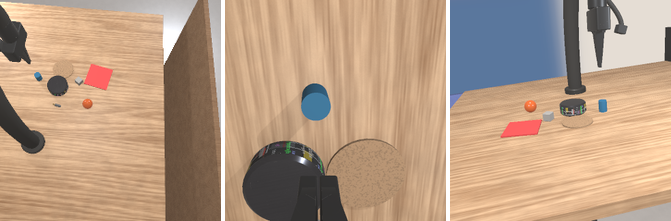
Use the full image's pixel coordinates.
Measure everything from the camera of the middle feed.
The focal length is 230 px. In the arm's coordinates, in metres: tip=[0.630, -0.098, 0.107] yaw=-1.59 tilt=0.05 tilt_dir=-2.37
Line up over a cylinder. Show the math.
Cylinder: pixel (315, 102)
Going straight down, the gripper lands at: (313, 108)
Gap right in the picture ~ 0.002 m
Gap up in the picture ~ 0.005 m
Picture right, in the arm's axes = (cos(yaw), sin(yaw)) = (cos(-1.59), sin(-1.59)) = (-0.019, -1.000)
Picture up, in the arm's axes = (-sin(yaw), cos(yaw)) = (1.000, -0.019)
Move = gap right * picture right + gap up * picture up = 0.002 * (-0.019, -1.000) + 0.005 * (1.000, -0.019) = (0.005, -0.002) m
Target = tip + move = (0.630, -0.098) + (0.005, -0.002) = (0.635, -0.100) m
Distance to move = sqrt(0.005**2 + (-0.002)**2) = 0.005 m
Lined up before moving (within 0.02 m)? 0.005 < 0.02, so yes
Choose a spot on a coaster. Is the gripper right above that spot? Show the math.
Coaster: pixel (367, 172)
Going straight down, the gripper lands at: (313, 108)
Gap right in the picture ~ 0.061 m
Gap up in the picture ~ -0.090 m
Picture right, in the arm's axes = (cos(yaw), sin(yaw)) = (cos(-1.59), sin(-1.59)) = (-0.019, -1.000)
Picture up, in the arm's axes = (-sin(yaw), cos(yaw)) = (1.000, -0.019)
Move = gap right * picture right + gap up * picture up = 0.061 * (-0.019, -1.000) + (-0.090) * (1.000, -0.019) = (-0.091, -0.059) m
Target = tip + move = (0.630, -0.098) + (-0.091, -0.059) = (0.539, -0.157) m
Distance to move = sqrt((-0.091)**2 + (-0.059)**2) = 0.108 m
Lined up (within 0.02 m)? 0.108 >= 0.02, so no
